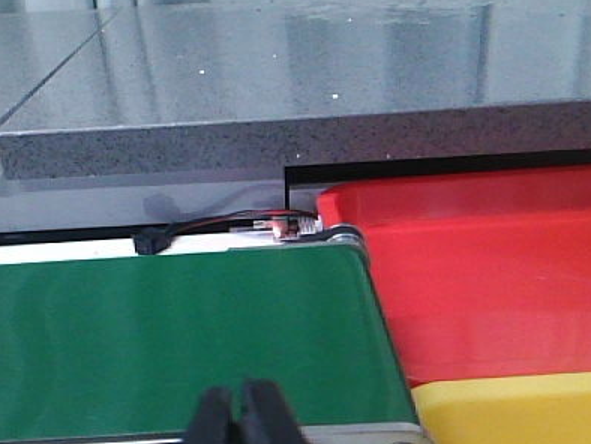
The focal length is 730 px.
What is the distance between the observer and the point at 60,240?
1.903 feet

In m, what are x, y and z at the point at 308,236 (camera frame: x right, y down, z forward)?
(0.007, 0.008, 0.422)

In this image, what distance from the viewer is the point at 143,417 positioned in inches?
11.09

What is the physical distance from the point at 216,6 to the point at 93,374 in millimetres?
809

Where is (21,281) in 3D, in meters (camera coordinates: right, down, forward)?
(-0.145, 0.031, 0.379)

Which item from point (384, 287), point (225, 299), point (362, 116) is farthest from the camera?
point (362, 116)

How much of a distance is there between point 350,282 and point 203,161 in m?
0.216

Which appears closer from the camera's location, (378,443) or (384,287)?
(378,443)

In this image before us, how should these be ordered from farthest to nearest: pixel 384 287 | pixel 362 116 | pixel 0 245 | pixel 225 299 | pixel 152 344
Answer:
pixel 0 245 > pixel 362 116 > pixel 384 287 > pixel 225 299 > pixel 152 344

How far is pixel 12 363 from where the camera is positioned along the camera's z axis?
0.316 m

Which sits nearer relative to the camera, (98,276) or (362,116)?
(98,276)

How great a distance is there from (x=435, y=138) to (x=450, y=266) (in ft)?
0.308

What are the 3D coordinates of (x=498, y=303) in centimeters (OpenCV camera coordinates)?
(12.7, 5.2, 47.4)

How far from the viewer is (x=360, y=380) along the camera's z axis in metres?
0.296

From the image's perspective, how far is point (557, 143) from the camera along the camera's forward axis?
54.8 cm

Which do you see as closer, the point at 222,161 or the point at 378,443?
the point at 378,443

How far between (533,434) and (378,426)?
110 millimetres

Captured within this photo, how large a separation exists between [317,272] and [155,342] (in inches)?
3.72

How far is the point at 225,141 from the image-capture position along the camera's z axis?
0.539 m

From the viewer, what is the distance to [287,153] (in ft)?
1.784

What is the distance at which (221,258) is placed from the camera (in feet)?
1.292

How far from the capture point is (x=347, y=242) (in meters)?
0.405

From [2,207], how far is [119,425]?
0.344 meters
